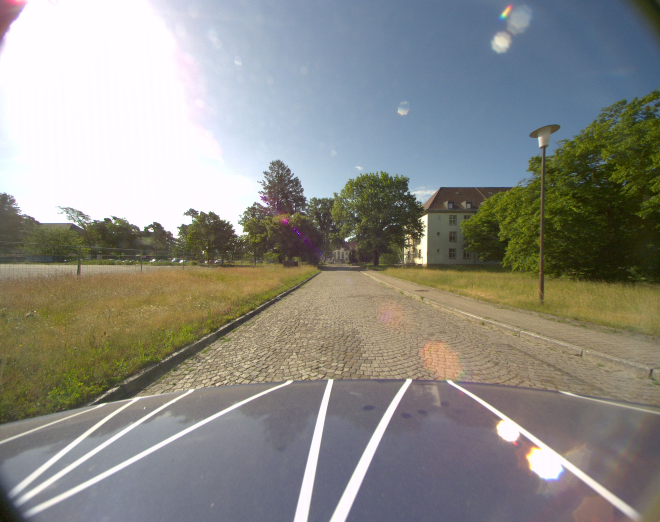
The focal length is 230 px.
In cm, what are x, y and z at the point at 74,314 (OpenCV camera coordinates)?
(-542, 107, 490)

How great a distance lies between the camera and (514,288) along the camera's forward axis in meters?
11.1

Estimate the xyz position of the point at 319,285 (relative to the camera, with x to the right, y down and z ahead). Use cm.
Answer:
(-88, 158, 1657)

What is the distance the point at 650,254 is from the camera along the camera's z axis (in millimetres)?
13722

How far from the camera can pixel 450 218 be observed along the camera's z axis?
157 ft

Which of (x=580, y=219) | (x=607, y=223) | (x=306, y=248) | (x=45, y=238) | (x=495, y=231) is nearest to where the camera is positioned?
(x=580, y=219)

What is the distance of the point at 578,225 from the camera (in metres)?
13.6

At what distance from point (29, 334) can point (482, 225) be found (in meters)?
46.8

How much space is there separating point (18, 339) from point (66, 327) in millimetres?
617

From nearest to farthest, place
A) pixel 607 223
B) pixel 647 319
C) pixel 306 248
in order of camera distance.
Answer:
pixel 647 319 → pixel 607 223 → pixel 306 248

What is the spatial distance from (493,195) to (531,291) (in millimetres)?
41490

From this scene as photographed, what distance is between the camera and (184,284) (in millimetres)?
9899

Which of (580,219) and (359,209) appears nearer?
(580,219)

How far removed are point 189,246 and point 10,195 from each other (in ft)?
235

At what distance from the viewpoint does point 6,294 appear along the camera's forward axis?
565 cm

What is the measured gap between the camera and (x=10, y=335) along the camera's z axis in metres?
3.85

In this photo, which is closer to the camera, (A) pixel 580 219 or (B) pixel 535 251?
(A) pixel 580 219

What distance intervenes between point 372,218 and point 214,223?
32.5 metres

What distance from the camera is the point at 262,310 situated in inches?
307

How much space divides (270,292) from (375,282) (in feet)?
37.8

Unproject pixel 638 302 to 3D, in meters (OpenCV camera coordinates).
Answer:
(9.43, 1.18, 7.11)

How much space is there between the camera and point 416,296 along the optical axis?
10.8 metres

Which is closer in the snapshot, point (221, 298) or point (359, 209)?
point (221, 298)
